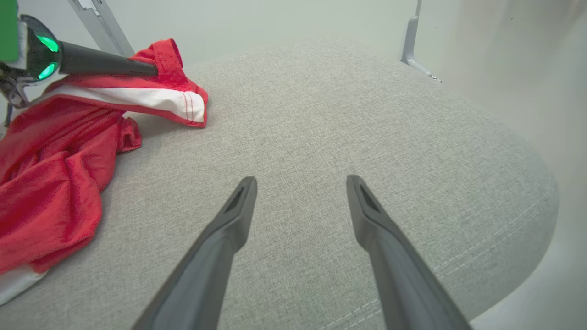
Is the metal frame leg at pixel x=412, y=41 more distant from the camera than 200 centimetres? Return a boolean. False
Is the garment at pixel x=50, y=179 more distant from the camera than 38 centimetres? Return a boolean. False
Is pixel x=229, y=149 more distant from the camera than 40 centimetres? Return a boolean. False
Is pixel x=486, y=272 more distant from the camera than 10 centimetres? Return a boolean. True
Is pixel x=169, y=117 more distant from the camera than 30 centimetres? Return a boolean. False
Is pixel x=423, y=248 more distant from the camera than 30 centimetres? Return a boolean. False
